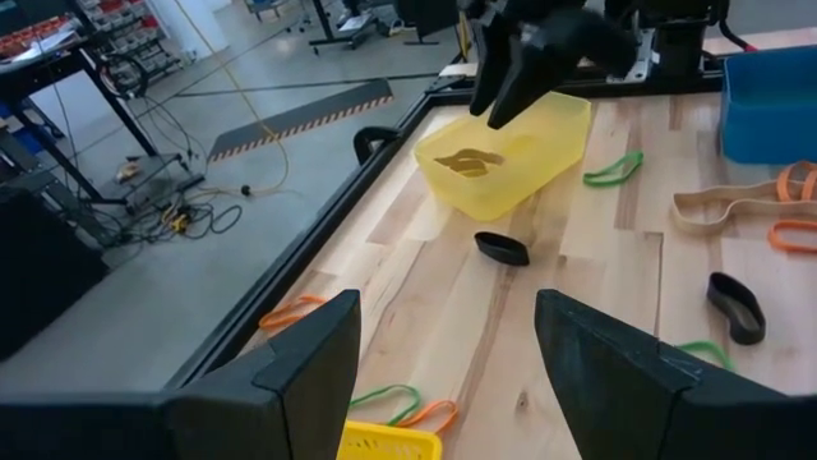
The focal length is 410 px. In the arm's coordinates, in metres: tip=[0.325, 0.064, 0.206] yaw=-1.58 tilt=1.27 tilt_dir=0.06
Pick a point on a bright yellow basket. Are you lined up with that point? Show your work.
Bright yellow basket: at (370, 441)
Going straight down, the gripper lands: below the image
Error right in the image ≈ -0.080 m
Error up in the image ≈ 0.052 m
Image right, in the arm's axes = (cos(yaw), sin(yaw)) = (cos(-1.58), sin(-1.58)) = (-0.009, -1.000)
Image up, in the arm's axes = (-sin(yaw), cos(yaw)) = (1.000, -0.009)
Move = error right × image right + error up × image up = -0.080 × (-0.009, -1.000) + 0.052 × (1.000, -0.009) = (0.053, 0.080) m
New position = tip + move = (0.325, 0.064) + (0.053, 0.080) = (0.378, 0.144) m
Distance to move = √(0.053² + 0.080²) = 0.096 m
Lined up (within 0.02 m)? 0.096 ≥ 0.02, so no
